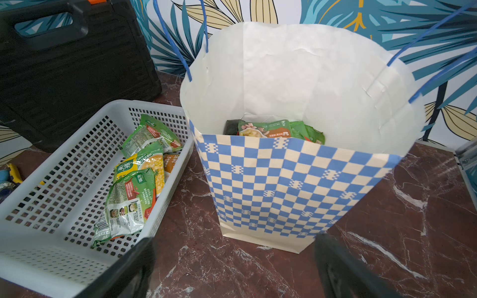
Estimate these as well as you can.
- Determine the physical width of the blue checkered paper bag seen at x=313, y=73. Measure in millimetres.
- About 232 mm.
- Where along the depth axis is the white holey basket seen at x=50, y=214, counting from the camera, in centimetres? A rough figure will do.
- About 33 cm.
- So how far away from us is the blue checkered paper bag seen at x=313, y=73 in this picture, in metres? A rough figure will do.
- About 0.33 m.
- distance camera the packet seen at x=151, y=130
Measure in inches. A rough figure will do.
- About 18 in.
